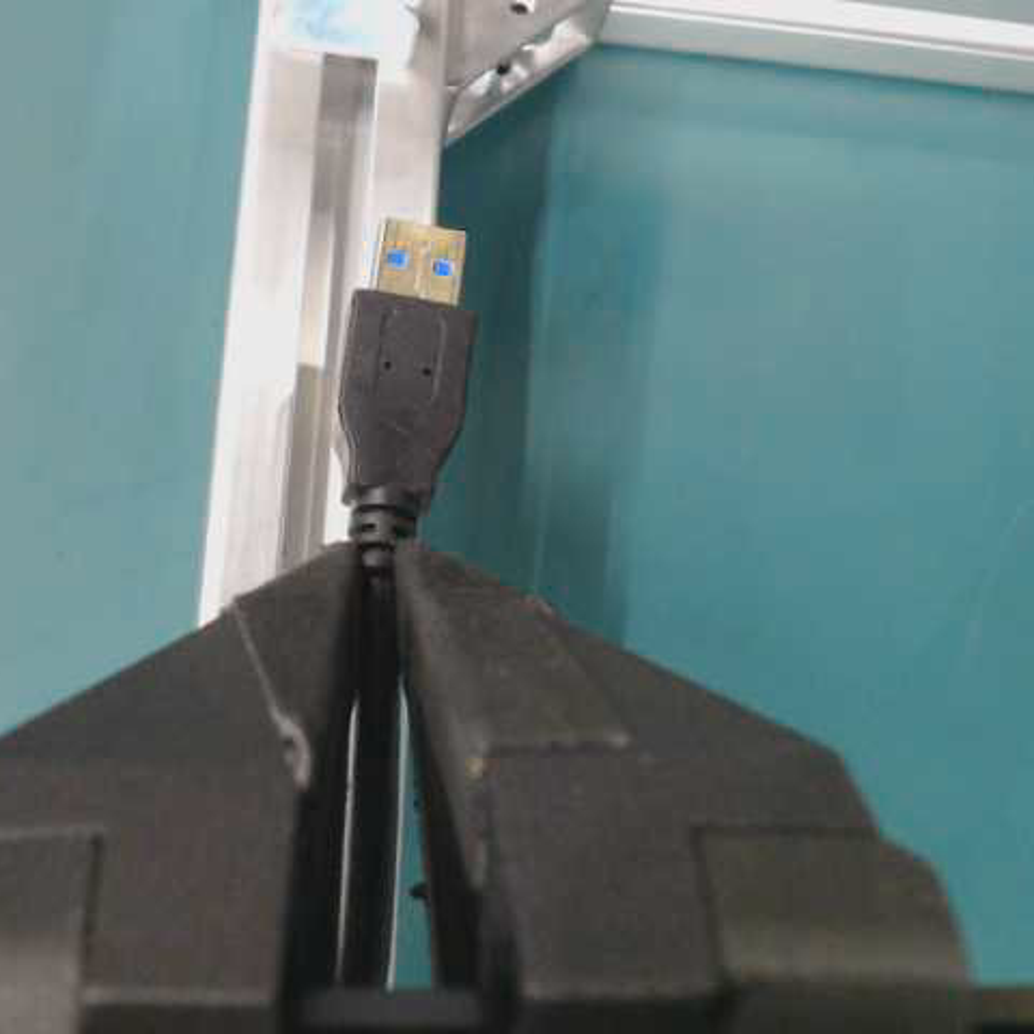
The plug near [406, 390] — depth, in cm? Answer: 16.3 cm.
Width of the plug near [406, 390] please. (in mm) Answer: 15 mm.
